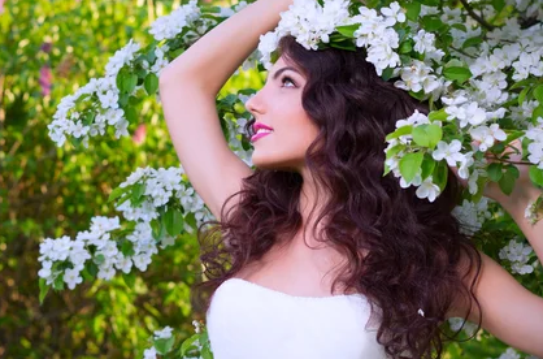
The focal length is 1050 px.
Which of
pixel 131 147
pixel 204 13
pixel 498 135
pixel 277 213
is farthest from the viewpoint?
pixel 131 147

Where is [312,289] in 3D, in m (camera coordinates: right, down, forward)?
(0.08, 0.21, 1.97)

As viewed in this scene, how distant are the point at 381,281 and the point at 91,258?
90cm

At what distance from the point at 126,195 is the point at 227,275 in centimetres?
45

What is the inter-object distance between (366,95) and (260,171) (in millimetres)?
330

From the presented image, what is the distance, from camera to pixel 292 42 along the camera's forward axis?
6.77 ft

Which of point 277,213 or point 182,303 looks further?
point 182,303

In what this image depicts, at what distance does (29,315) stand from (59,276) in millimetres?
2543

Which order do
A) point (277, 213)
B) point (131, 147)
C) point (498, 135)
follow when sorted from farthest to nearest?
point (131, 147), point (277, 213), point (498, 135)

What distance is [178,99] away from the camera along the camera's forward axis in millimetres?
2252

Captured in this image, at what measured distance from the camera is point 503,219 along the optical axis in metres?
2.47

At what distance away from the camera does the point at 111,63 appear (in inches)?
99.3

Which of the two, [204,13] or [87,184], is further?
[87,184]

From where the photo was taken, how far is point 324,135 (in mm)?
2003

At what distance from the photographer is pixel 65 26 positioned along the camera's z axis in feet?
15.3

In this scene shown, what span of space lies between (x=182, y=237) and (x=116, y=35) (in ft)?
3.29

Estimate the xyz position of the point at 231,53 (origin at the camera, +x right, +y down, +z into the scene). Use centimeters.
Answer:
(-9, -27, 225)

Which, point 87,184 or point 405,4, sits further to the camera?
point 87,184

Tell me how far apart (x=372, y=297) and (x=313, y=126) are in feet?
1.13

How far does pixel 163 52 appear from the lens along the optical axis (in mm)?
2505

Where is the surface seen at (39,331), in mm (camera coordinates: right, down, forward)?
(-1137, 743, 5109)

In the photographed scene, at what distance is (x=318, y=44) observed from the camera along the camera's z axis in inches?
79.0

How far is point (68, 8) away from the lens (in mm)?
4870
